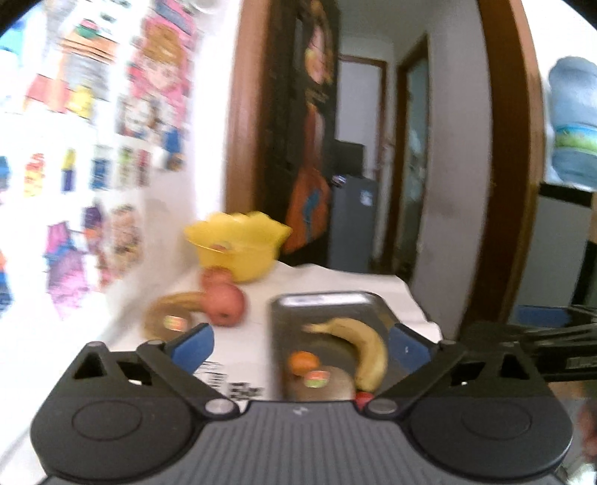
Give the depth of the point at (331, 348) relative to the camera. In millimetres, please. 362 mm
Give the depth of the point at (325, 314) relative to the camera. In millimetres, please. 452 mm
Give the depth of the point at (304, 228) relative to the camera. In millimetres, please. 1247 mm
